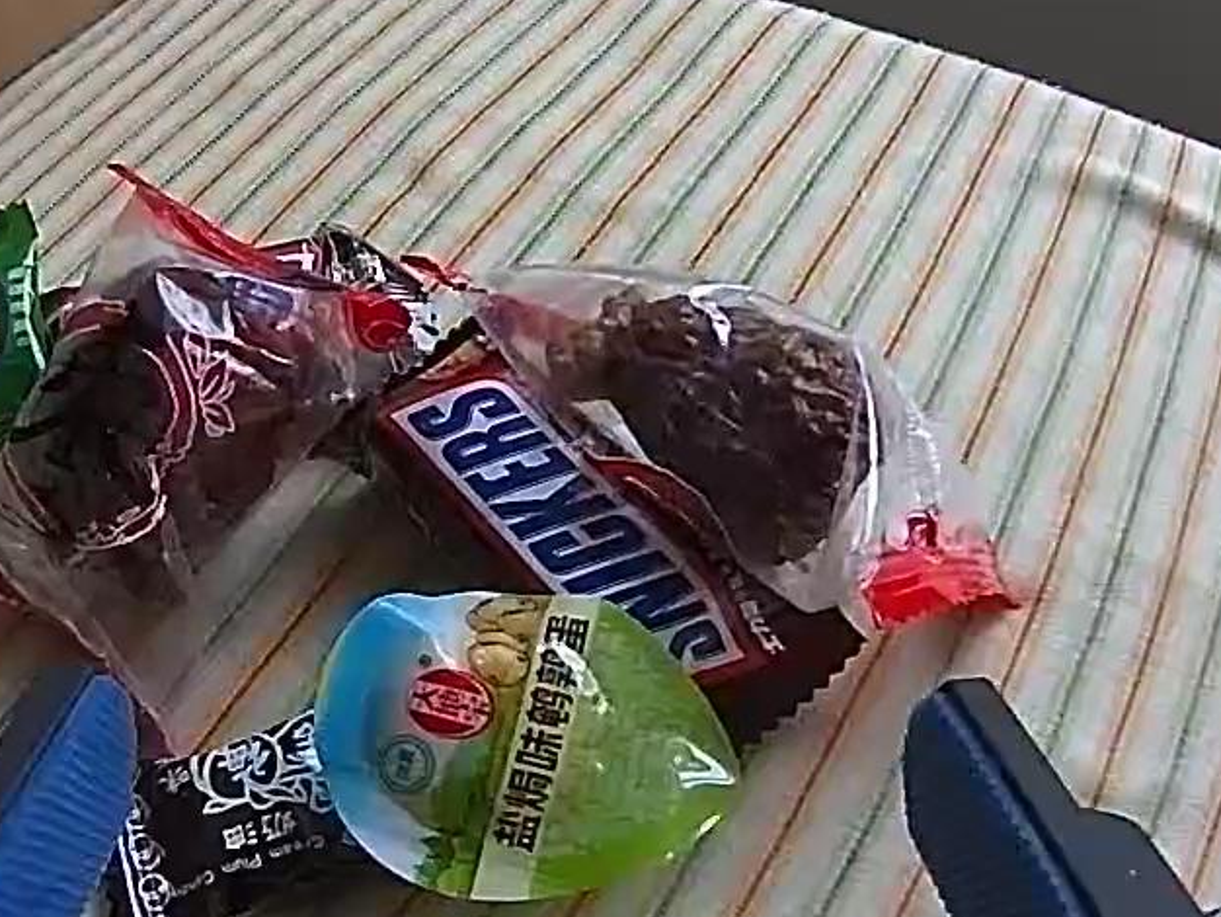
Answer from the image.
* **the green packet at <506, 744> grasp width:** 5 cm
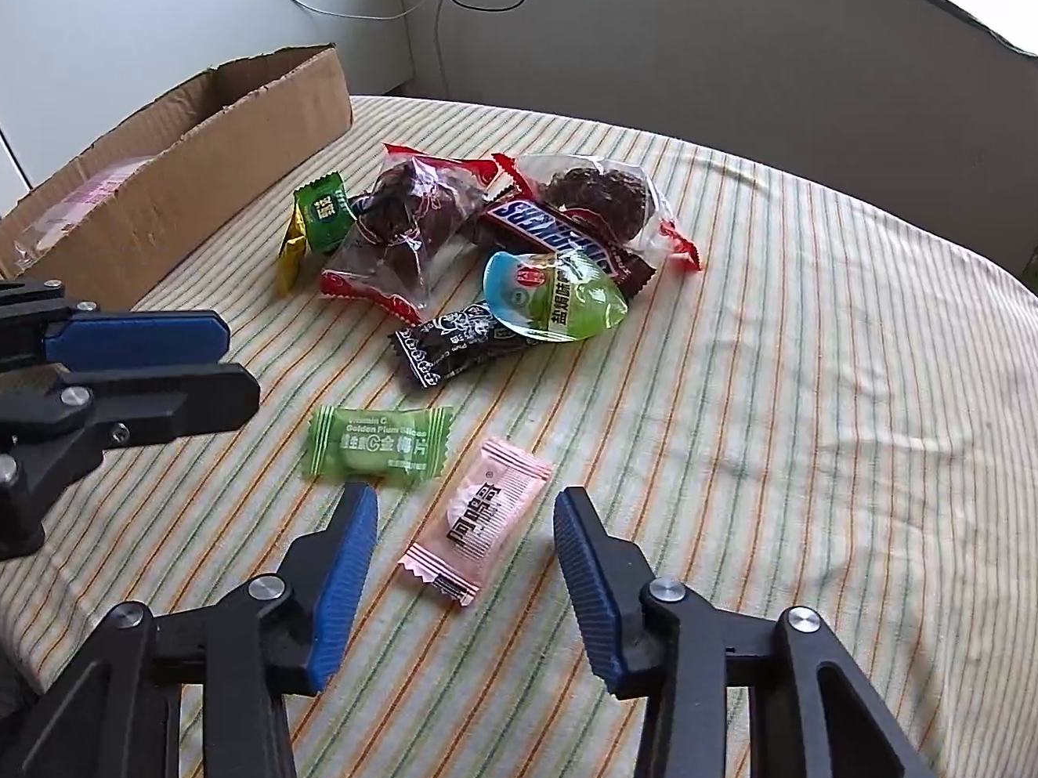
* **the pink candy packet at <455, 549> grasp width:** 2 cm
